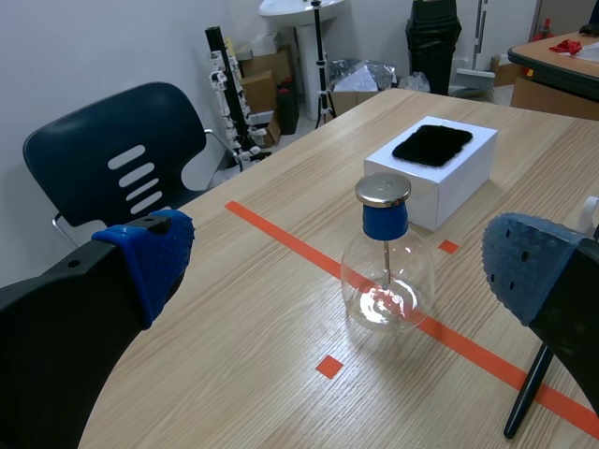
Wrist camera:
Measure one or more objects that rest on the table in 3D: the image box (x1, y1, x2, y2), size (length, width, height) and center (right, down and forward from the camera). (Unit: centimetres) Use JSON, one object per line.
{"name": "clear glass jar", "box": [341, 175, 434, 332], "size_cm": [8.5, 5.8, 15.4], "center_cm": [8.2, 3.9, 34.0]}

